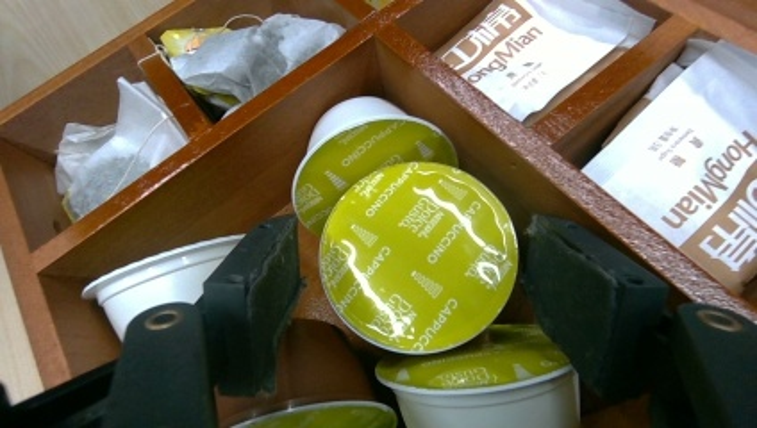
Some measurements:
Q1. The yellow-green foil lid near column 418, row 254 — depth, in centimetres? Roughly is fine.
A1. about 10 centimetres

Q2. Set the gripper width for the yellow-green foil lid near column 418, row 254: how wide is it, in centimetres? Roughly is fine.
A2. about 5 centimetres

